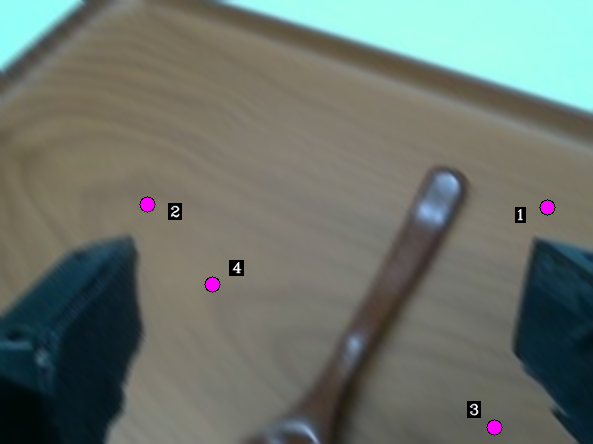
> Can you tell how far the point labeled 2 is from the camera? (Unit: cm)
26
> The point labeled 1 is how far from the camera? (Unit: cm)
21
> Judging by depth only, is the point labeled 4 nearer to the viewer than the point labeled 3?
no
